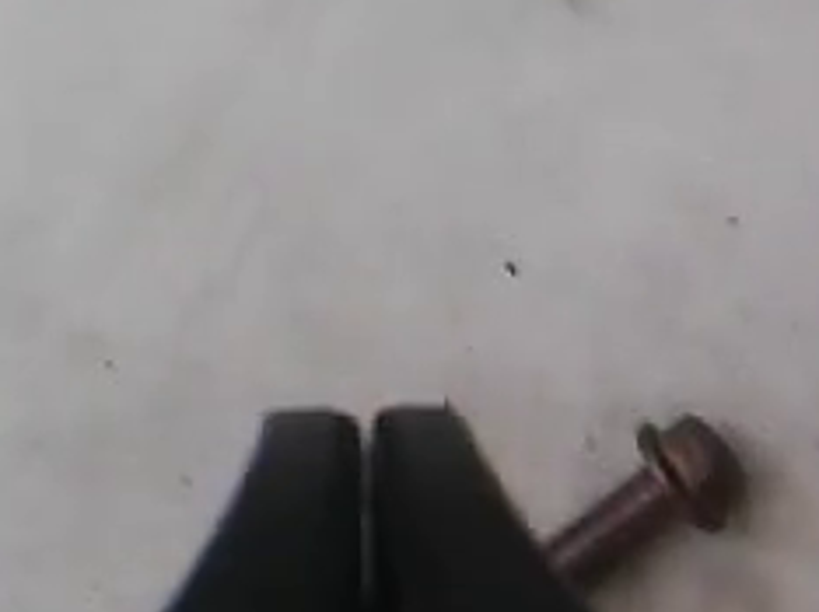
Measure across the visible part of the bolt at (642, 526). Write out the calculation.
True size ≈ 3.5 cm
Opposite edges: (597, 583), (717, 432)
Size in the image = √((717 − 597)² + (583 − 432)²) = 193 px
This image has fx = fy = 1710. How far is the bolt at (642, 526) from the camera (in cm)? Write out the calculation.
Distance = focal length × true size ÷ size in the image = 1710 × 3.5 ÷ 193 = 31.0 cm
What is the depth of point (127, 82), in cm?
37.5
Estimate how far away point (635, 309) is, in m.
0.310
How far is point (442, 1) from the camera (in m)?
0.349
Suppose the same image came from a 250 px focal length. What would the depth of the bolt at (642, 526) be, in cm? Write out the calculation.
Distance = focal length × true size ÷ size in the image = 250 × 3.5 ÷ 193 = 4.5 cm
